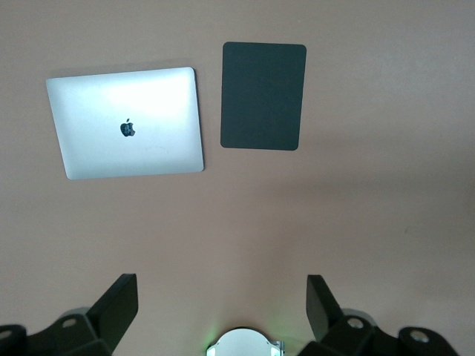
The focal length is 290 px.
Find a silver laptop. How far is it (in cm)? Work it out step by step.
Location: (124, 124)
Edges: (56, 130), (198, 119)
Span in pixels = √((198 - 56)² + (130 - 119)²) = 142 px
Real span ≈ 30.8 cm
Depth = focal length × real span / span in pixels = 290 × 30.8 / 142 = 62.9 cm
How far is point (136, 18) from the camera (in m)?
0.557
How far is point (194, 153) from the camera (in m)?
0.610
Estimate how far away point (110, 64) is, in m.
0.578
